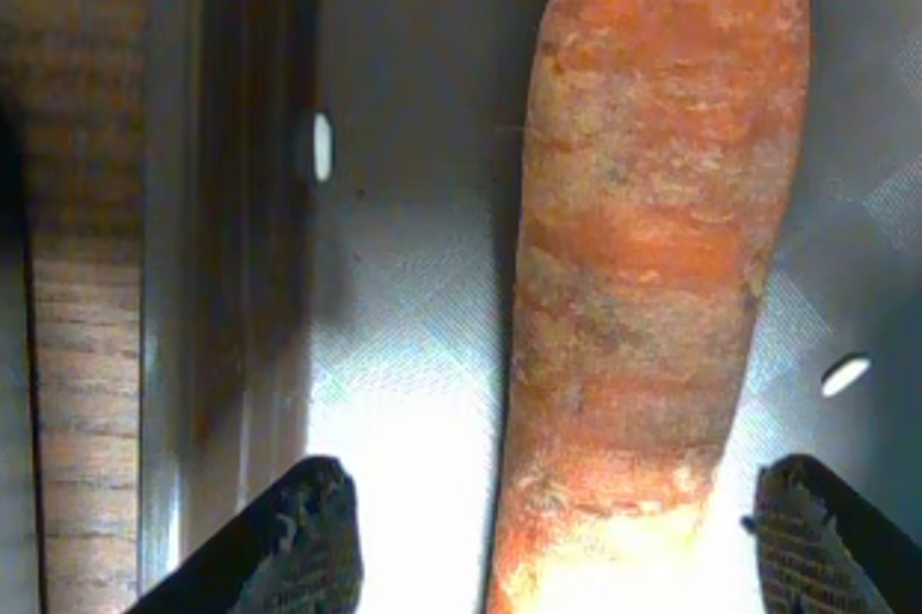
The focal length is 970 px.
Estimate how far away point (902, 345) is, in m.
0.122
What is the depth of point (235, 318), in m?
0.110
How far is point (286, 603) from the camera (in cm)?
7.7
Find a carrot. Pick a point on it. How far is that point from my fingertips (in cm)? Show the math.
Where the fingertips would meet: pixel (540, 509), depth ≈ 9.5 cm
Carrot: pixel (671, 43), depth ≈ 8.5 cm
Ahead = object depth - fingertip depth = 8.5 - 9.5 = -1.0 cm
Right of the fingertips ≈ 1.2 cm
Down from the fingertips ≈ -4.5 cm
Total distance = sqrt(ahead^2 + right^2 + down^2) = sqrt((-1.0)^2 + 1.2^2 + (-4.5)^2) = 4.8 cm
